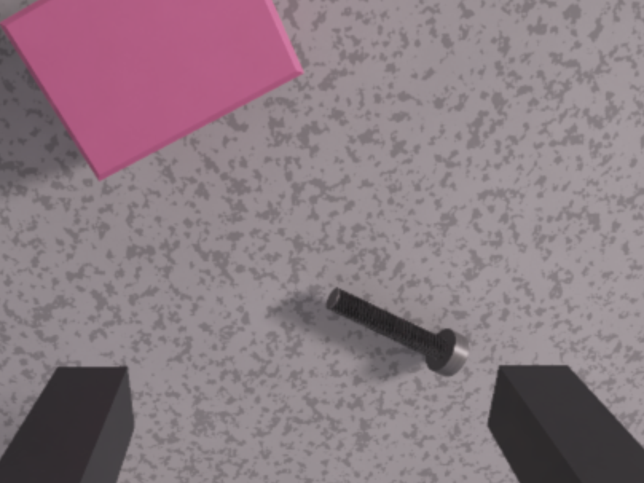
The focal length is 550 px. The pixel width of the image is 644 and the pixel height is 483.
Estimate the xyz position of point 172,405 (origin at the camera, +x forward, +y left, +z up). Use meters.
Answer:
(0.186, 0.052, -0.058)

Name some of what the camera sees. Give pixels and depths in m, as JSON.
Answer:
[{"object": "block", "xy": [157, 40], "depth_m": 0.104}, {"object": "bolt", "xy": [437, 348], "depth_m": 0.181}]

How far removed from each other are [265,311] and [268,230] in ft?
0.09

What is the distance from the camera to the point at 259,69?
10.8 cm

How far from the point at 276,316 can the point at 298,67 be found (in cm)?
9.2

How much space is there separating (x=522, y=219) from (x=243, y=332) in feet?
0.32

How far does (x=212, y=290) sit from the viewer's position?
0.17 m

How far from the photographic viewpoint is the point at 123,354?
177 millimetres

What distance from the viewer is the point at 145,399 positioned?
0.603 feet

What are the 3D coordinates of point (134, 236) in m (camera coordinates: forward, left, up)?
(0.165, 0.058, 0.001)

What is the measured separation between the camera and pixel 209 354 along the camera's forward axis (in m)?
0.18

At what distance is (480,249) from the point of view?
0.602 feet

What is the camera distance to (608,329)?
0.20 m

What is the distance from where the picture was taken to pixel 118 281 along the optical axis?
16.9 cm
